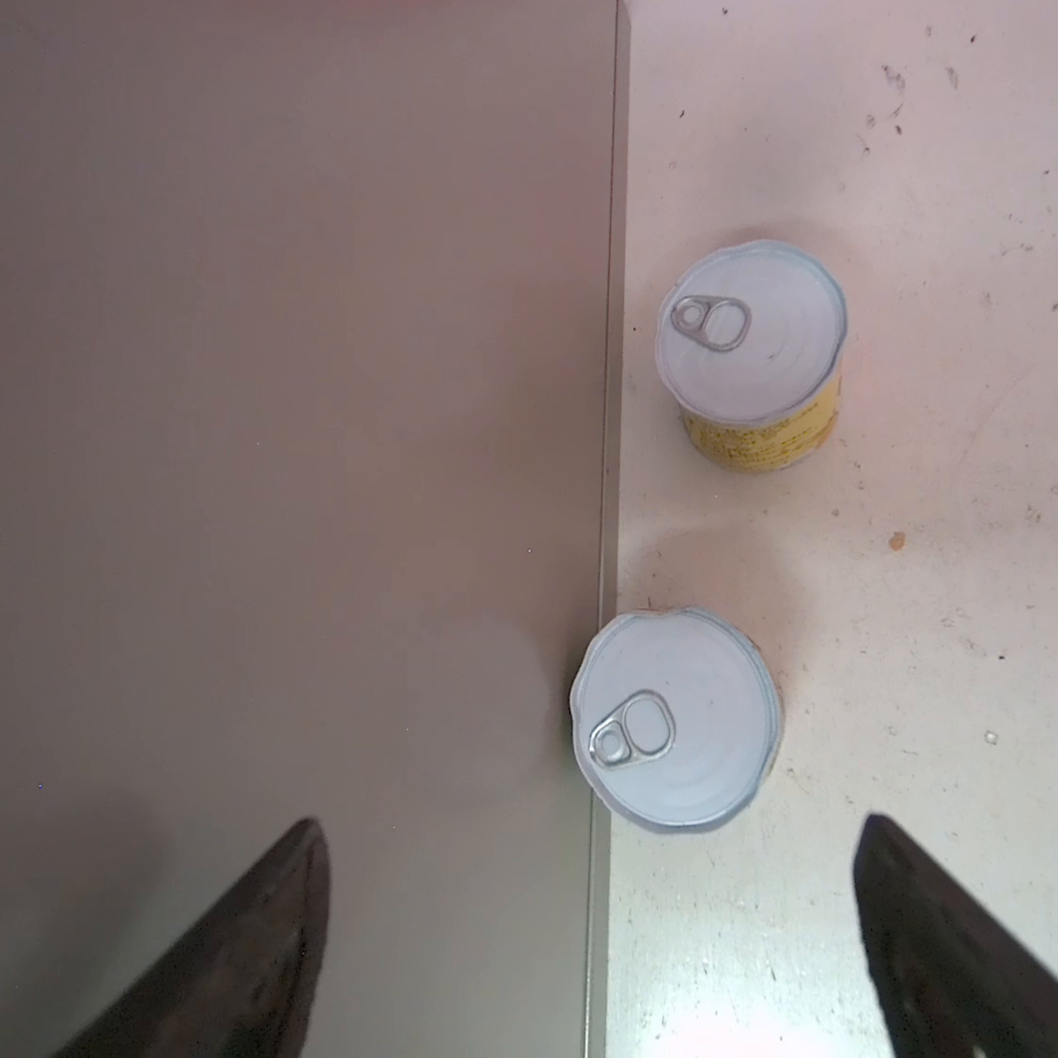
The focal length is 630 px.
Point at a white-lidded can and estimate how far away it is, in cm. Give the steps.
Pixel: (676, 703)
Opposite edges: (573, 730), (780, 711)
Span in pixels = √((780 - 573)² + (730 - 711)²) = 208 px
True span ≈ 7.4 cm
Depth = focal length × true span / span in pixels = 630 × 7.4 / 208 = 22.4 cm
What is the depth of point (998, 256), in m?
0.284
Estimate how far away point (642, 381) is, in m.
0.329
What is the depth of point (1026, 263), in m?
0.280
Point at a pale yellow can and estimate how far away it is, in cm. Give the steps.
Pixel: (752, 332)
Opposite edges: (657, 346), (839, 364)
Span in pixels = √((839 - 657)² + (364 - 346)²) = 183 px
True span ≈ 7.1 cm
Depth = focal length × true span / span in pixels = 630 × 7.1 / 183 = 24.4 cm
